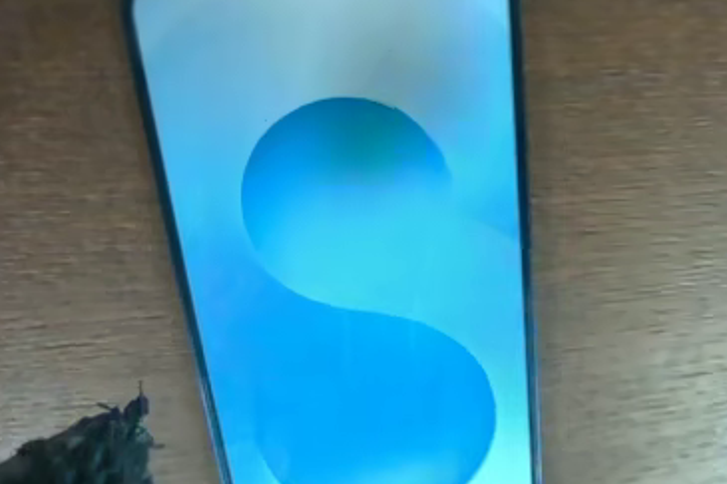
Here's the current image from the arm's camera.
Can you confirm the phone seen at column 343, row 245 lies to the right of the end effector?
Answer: no
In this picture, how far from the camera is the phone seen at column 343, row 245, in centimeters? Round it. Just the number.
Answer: 14
